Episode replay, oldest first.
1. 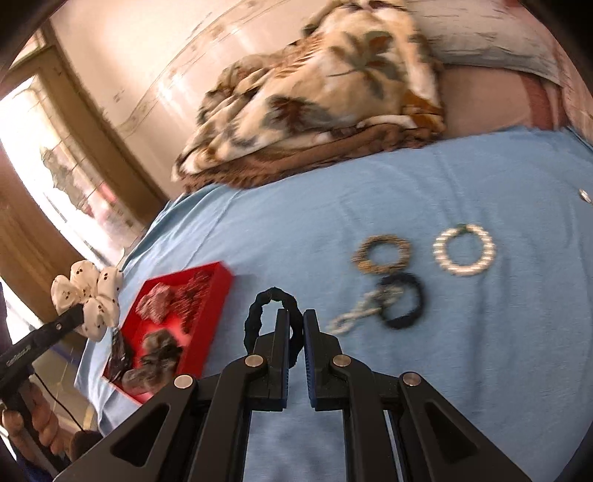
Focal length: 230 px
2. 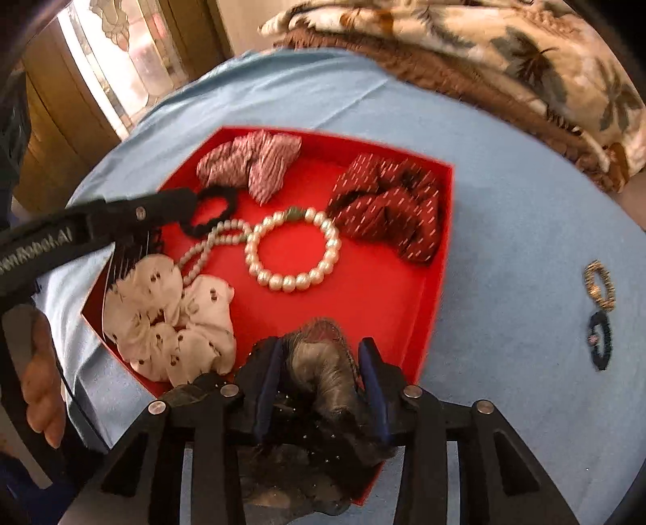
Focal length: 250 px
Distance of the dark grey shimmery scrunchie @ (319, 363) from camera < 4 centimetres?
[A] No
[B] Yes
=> A
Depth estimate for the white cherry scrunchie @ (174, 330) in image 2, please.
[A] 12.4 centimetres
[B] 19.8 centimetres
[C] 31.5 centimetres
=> A
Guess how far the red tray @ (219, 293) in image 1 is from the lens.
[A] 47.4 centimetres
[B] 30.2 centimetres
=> B
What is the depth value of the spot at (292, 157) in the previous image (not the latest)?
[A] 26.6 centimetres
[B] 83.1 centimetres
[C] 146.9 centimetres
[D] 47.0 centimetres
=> D
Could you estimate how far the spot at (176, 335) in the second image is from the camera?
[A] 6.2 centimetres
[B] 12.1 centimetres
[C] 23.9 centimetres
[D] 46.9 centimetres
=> B
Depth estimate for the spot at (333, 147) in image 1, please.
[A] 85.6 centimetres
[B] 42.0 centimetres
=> B
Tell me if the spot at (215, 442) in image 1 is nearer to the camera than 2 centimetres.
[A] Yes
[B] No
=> B
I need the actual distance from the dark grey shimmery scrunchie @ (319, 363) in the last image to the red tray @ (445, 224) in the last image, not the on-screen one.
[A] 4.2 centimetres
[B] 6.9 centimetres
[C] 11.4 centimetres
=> C
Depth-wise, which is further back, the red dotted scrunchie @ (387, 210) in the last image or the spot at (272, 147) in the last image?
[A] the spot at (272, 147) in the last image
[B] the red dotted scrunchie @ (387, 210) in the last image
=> A
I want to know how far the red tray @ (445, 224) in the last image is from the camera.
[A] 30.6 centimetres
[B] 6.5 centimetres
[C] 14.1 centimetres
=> C
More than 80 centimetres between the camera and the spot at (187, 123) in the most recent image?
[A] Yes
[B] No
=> B
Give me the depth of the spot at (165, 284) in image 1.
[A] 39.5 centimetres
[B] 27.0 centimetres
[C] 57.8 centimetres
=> A
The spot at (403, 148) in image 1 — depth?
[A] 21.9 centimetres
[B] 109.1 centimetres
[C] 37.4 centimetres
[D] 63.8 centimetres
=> C
